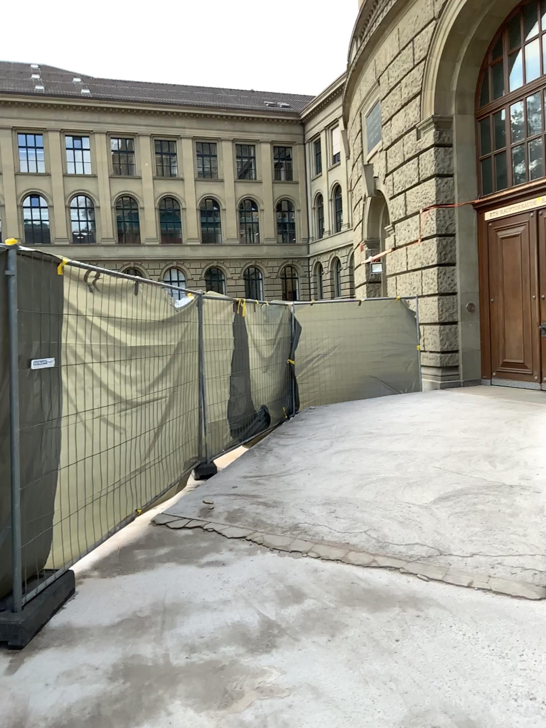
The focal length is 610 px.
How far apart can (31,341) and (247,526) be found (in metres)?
2.25

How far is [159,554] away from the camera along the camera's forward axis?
13.6 feet

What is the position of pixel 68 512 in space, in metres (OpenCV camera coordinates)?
(-1.25, 0.91, 3.68)

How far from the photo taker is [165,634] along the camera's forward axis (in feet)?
10.0

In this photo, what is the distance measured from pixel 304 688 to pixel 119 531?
8.09 feet

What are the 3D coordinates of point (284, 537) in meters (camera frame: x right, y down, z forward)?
(0.07, 1.26, 4.35)

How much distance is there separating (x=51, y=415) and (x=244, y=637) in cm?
155

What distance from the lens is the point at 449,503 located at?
482 cm

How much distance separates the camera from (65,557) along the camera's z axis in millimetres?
3623

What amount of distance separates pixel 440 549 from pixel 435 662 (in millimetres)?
1346

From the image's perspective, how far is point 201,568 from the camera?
12.7ft

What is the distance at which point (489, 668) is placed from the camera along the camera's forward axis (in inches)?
105

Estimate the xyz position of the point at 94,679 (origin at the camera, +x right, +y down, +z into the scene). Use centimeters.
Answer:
(-79, 139, 266)

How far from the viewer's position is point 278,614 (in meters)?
3.24

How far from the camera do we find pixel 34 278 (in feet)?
10.4

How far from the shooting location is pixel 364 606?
333 centimetres
